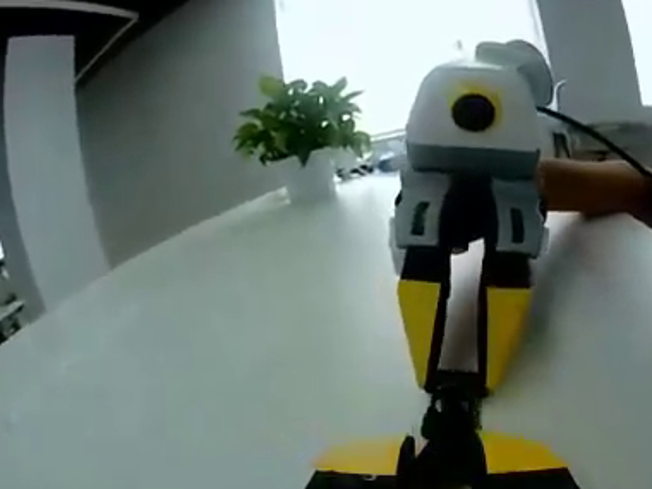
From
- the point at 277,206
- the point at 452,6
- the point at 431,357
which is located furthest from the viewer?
the point at 452,6

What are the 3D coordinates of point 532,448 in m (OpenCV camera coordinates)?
(0.053, 0.056, 0.076)

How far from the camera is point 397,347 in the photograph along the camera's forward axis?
0.662ft

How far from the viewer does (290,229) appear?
638 millimetres

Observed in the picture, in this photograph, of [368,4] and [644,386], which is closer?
[644,386]

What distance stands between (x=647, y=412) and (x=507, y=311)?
0.254ft

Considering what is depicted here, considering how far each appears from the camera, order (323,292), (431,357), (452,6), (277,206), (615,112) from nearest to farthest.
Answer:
(431,357)
(323,292)
(277,206)
(615,112)
(452,6)

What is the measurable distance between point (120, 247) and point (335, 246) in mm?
3446

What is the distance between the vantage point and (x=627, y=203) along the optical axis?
26.7 cm

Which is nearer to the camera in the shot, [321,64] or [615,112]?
[615,112]

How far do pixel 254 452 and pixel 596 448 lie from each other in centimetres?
14.7

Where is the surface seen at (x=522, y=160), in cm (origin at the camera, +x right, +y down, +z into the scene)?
(10.3, -4.7, 17.1)

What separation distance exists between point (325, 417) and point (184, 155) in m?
2.951

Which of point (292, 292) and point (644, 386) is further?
point (292, 292)

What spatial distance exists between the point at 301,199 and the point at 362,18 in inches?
74.77

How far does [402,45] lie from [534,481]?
2554 millimetres

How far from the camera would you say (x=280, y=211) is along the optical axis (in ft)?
2.983

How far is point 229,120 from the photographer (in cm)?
257.5

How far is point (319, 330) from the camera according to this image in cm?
25.1

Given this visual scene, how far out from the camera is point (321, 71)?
2381 millimetres

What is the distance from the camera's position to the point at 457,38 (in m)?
2.028

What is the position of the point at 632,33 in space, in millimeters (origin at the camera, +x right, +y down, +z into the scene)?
(1802, -1453, 1413)

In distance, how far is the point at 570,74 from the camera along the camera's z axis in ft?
5.561
